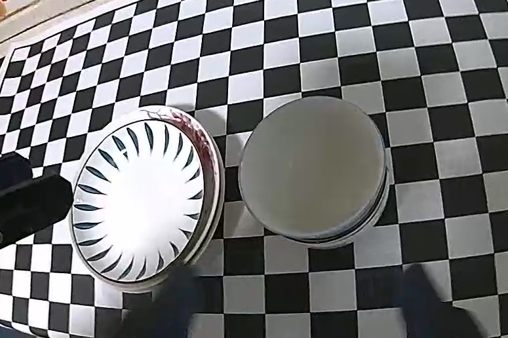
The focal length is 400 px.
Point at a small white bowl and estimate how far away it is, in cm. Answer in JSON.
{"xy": [311, 174], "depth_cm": 28.9}
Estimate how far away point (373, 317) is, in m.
0.333
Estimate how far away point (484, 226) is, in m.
0.333
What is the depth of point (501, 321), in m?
0.300
